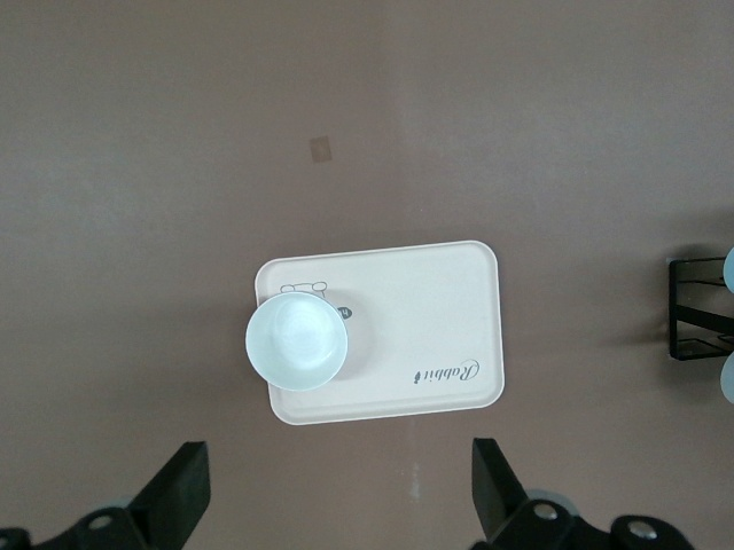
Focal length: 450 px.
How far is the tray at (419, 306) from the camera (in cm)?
59.6
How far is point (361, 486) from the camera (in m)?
0.60
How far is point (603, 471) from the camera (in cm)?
60.1
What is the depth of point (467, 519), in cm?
60.8
